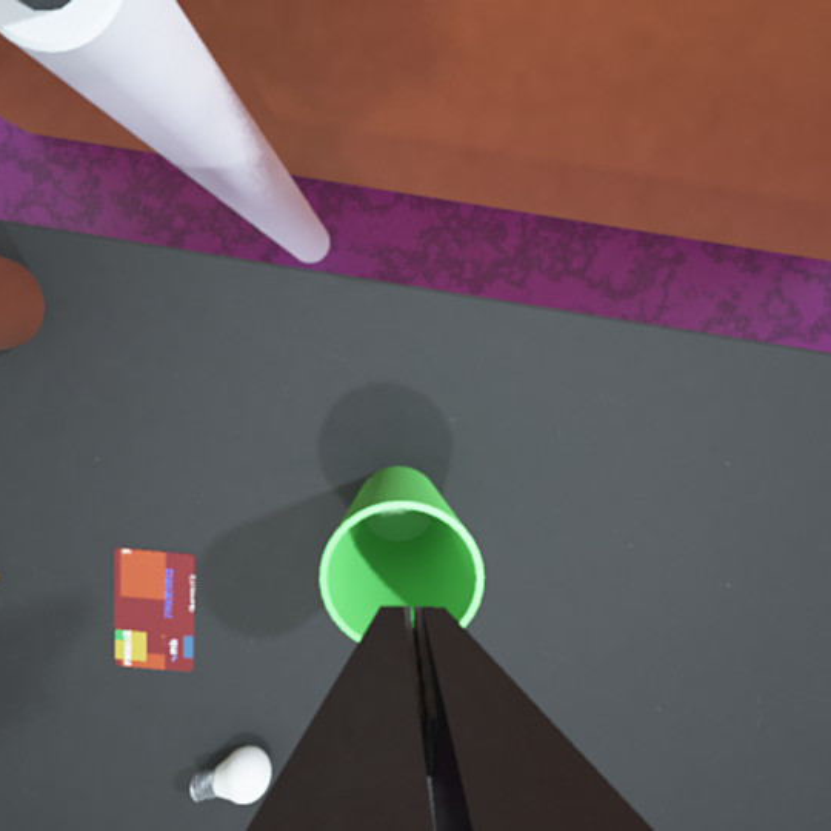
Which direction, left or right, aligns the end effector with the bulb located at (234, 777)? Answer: left
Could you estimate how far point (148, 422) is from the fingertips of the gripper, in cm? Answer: around 26.2cm
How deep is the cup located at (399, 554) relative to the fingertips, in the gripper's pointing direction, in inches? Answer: around 7.3in
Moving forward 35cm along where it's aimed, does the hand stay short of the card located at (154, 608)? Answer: no
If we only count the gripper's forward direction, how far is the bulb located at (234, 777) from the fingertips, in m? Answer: around 0.176m
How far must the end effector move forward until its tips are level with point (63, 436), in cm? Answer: around 21.3cm
